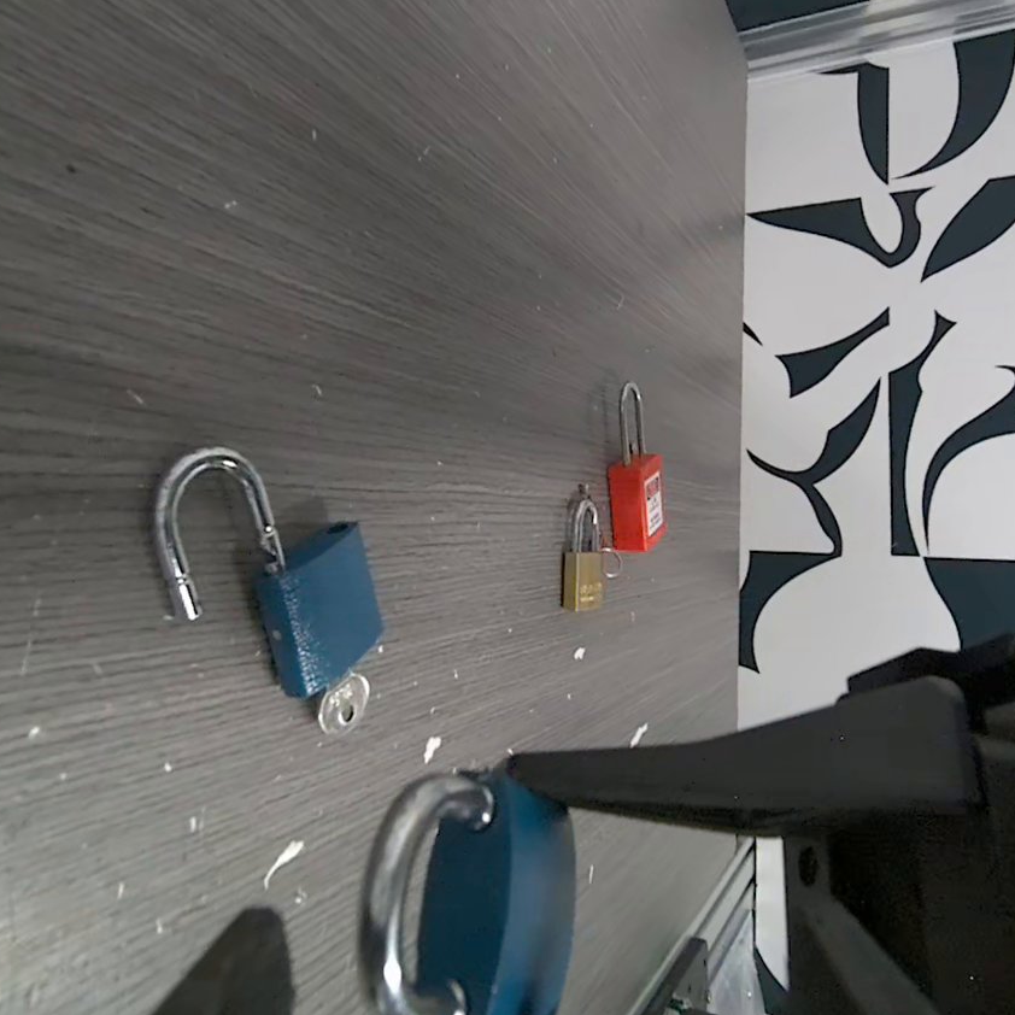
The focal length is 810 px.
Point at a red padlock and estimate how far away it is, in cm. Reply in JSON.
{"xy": [635, 479], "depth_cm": 45.0}
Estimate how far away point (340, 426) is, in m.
0.252
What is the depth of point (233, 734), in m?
0.214
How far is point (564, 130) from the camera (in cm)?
40.2
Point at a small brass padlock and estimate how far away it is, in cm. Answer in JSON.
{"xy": [587, 574], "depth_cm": 41.1}
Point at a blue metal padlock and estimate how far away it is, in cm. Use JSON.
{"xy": [498, 891], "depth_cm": 12.5}
